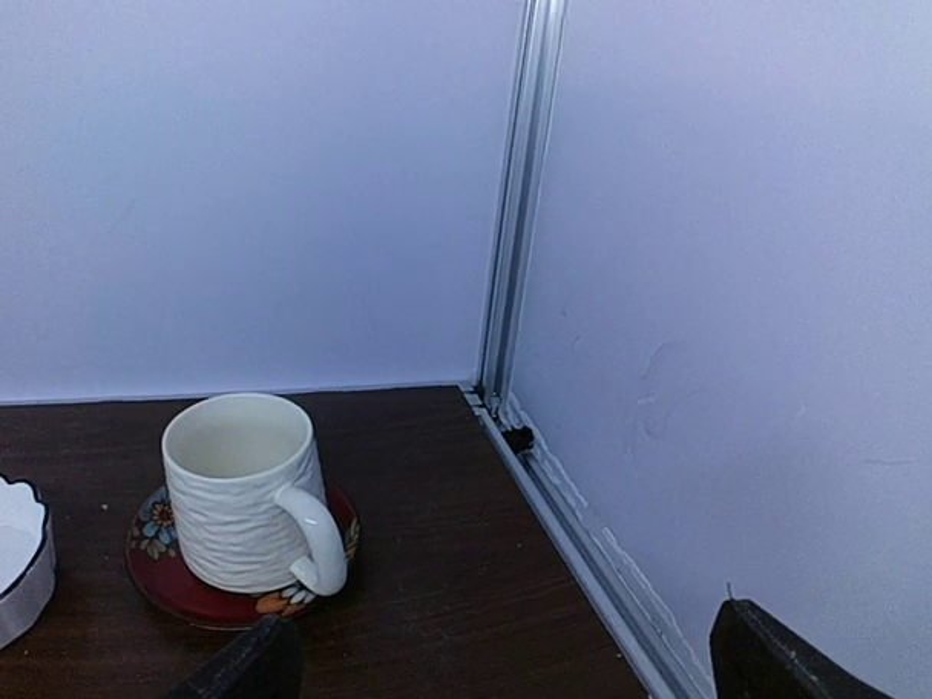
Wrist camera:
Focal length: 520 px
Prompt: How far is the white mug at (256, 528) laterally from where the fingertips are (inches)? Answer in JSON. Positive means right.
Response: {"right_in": -5.1}

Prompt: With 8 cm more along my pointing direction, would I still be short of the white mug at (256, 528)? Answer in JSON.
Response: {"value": true}

